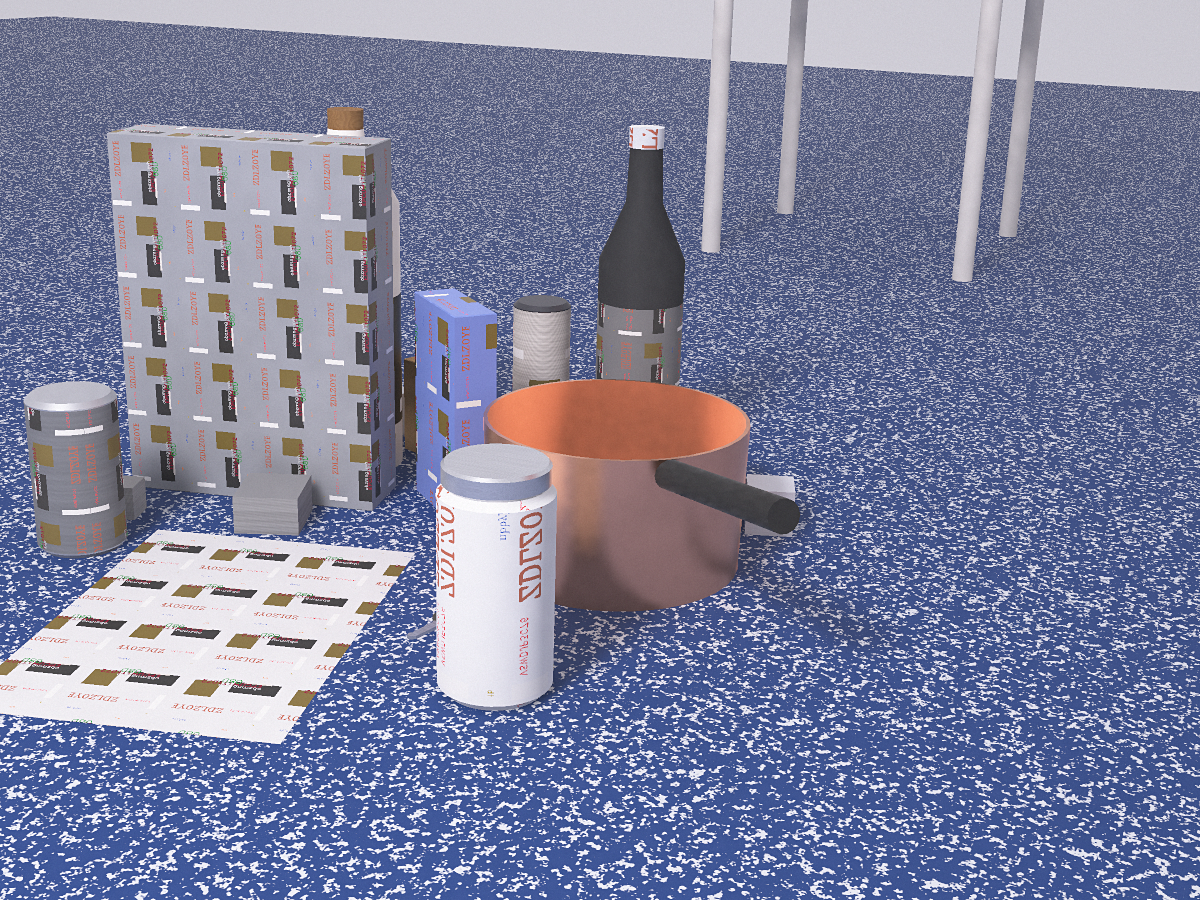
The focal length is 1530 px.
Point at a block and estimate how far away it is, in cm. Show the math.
Pixel: (272, 504)
Edge pixels: (233, 504), (311, 504)
Size in pixels = 311 − 233 = 78 px
True size ≈ 6.2 cm
Distance from the camera = focal length × true size ÷ size in pixels = 1530 × 6.2 ÷ 78 = 121.6 cm
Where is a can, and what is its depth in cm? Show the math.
Pixel: (76, 468)
Edge pixels: (69, 382), (82, 557)
Size in pixels = √((82 − 69)² + (557 − 382)²) = 175 px
True size ≈ 13.1 cm
Distance from the camera = focal length × true size ÷ size in pixels = 1530 × 13.1 ÷ 175 = 114.5 cm
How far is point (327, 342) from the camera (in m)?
1.221
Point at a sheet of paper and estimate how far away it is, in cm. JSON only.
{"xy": [202, 636], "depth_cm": 103.5}
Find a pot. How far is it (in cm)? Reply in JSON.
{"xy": [640, 504], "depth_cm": 106.5}
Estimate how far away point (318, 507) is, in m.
1.267
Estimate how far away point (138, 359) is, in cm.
126.0
